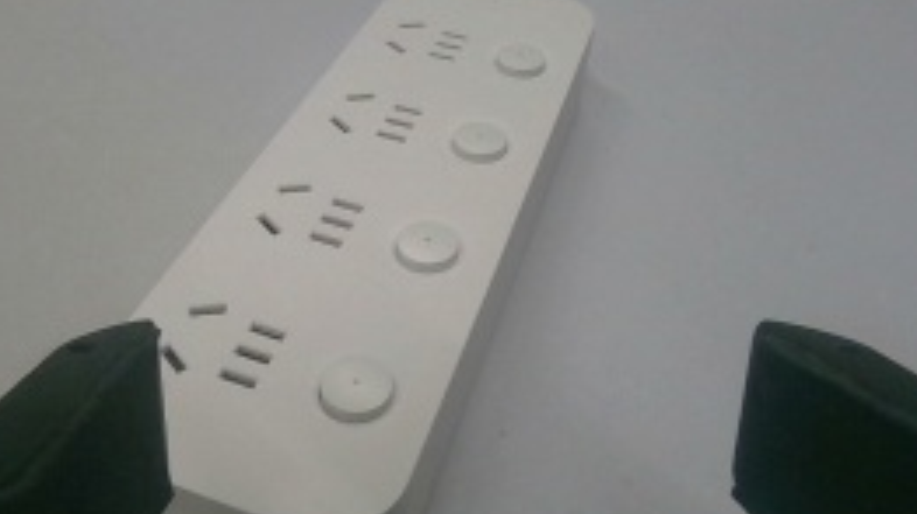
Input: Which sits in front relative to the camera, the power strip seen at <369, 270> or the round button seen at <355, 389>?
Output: The round button.
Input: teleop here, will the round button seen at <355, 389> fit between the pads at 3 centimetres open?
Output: Yes.
